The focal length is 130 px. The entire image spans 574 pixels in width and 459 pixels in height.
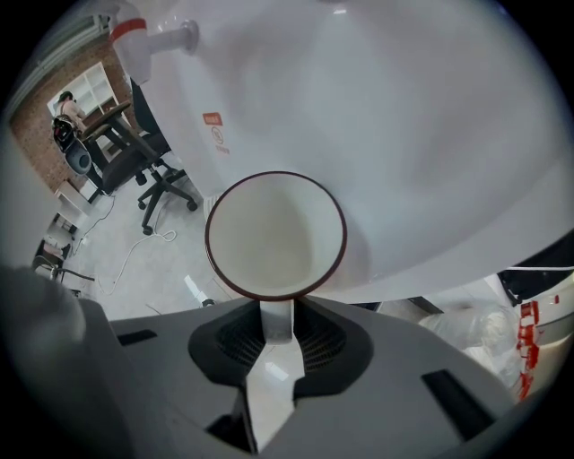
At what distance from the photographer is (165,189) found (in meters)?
0.750

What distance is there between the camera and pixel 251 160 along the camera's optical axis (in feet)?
0.325

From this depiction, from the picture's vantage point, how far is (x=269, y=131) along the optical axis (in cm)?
7.1

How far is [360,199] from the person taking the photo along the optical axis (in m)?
0.060

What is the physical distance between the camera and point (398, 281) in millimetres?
66

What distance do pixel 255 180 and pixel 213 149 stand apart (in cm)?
8.2

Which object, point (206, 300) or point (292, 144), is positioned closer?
point (292, 144)

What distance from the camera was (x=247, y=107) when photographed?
0.067 meters

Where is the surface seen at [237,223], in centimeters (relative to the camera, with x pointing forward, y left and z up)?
(9.3, 3.5, 0.2)

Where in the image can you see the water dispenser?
(413, 135)

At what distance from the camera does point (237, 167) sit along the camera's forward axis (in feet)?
0.387

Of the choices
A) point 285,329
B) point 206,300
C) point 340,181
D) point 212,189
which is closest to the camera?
point 340,181

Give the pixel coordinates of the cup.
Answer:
(273,235)

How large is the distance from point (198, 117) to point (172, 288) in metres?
0.807

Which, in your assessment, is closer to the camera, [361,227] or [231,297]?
[361,227]

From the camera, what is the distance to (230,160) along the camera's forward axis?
11.9 centimetres

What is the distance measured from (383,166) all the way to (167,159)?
191.7 centimetres

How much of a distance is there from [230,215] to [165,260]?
87.6 cm

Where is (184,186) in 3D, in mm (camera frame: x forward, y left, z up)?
(908, 818, 327)
